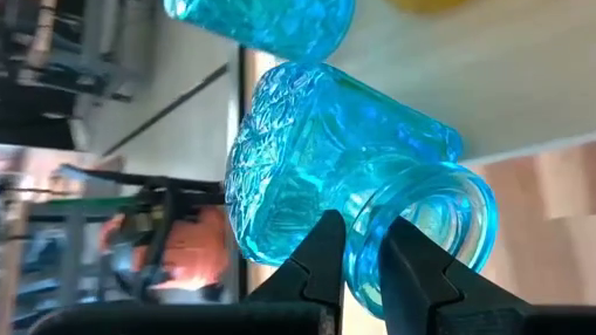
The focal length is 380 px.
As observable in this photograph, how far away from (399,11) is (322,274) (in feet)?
0.508

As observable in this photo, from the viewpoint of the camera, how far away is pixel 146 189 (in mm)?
1869

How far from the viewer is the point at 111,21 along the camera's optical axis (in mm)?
3788

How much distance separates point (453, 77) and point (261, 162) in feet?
0.292

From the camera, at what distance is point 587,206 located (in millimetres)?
229

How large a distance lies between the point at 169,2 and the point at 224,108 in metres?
2.293

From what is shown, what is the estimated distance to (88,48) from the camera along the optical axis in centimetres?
332.7

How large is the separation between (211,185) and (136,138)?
1.806 meters

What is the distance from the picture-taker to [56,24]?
330.9 centimetres

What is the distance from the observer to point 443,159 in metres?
0.130

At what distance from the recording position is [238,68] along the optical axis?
2369mm

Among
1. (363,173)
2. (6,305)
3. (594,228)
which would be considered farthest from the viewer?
(6,305)

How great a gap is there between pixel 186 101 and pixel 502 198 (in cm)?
284.1

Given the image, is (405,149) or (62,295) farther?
(62,295)

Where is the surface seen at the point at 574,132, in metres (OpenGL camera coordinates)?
(0.093, 0.012, -0.119)

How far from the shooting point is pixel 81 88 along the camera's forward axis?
12.219 feet

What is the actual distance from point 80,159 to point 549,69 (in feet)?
17.937

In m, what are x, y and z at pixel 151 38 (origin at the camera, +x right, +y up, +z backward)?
(-1.387, 1.237, -3.721)

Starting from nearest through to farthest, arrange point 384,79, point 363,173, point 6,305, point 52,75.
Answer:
point 363,173
point 384,79
point 6,305
point 52,75

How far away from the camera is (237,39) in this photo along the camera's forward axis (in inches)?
7.75

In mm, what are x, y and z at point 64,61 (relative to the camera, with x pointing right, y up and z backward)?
(-1880, 861, -3209)

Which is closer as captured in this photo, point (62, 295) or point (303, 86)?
point (303, 86)

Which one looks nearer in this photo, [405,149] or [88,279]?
[405,149]
